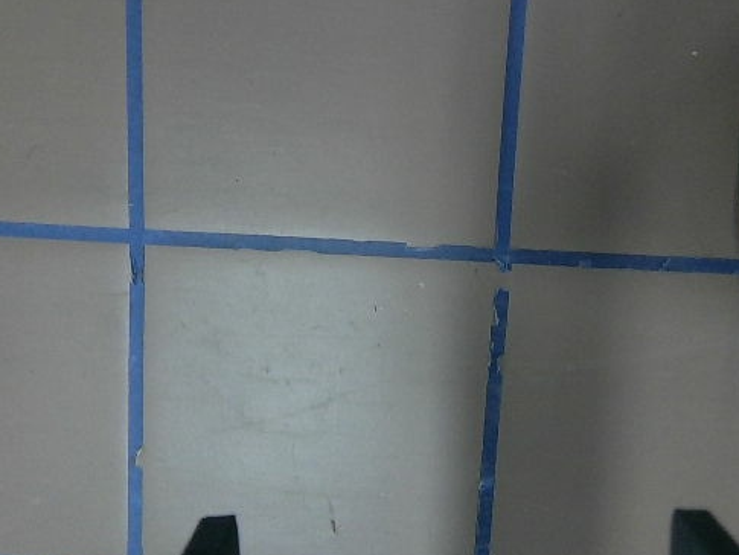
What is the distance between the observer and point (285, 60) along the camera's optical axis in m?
0.445

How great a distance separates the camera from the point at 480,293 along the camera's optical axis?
45.6 cm

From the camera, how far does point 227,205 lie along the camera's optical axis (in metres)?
0.460

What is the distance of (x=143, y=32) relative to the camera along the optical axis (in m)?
0.448

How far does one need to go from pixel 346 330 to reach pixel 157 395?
0.446 ft

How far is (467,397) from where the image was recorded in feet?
1.530

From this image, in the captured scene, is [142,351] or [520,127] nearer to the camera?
[520,127]

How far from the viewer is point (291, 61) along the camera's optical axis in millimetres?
445

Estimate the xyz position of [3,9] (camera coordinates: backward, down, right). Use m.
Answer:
(-0.453, -0.169, -0.231)

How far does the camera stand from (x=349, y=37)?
0.440 m

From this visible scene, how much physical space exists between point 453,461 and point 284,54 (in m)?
0.287

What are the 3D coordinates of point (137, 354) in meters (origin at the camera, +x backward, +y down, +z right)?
(-0.478, 0.051, -0.154)

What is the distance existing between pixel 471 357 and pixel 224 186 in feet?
0.640

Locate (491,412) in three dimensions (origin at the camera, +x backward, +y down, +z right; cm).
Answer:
(-46.7, 9.0, 8.1)

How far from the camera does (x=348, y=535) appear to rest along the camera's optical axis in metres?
0.486

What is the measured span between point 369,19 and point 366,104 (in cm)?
5.2

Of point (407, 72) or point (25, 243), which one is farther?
point (25, 243)

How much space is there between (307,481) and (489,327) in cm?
16.2

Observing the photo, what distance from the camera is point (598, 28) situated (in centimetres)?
42.9

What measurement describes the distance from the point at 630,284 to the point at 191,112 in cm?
30.1

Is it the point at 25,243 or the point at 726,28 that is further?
the point at 25,243
